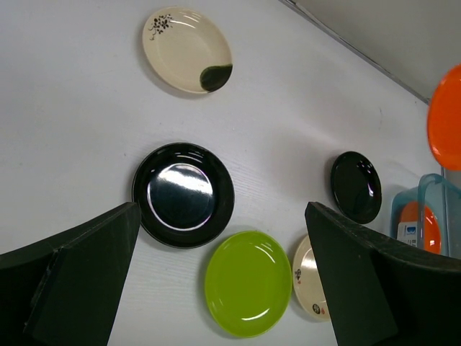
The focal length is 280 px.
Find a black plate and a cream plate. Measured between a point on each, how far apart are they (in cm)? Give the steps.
Black plate: pixel (183, 187), depth ≈ 40.8 cm
Cream plate: pixel (188, 50), depth ≈ 45.6 cm
Offset in the image plane ≈ 22.0 cm
Depth offset = 45.6 - 40.8 = 4.8 cm
Total distance = √(offset in the image plane² + depth offset²) = √(22.0² + 4.8²) = 22.5 cm
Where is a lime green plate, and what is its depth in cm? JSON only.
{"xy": [248, 272], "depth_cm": 42.8}
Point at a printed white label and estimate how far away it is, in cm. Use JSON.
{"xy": [407, 234], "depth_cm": 55.9}
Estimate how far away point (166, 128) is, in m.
0.416
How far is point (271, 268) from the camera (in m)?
0.447
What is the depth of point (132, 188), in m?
0.366
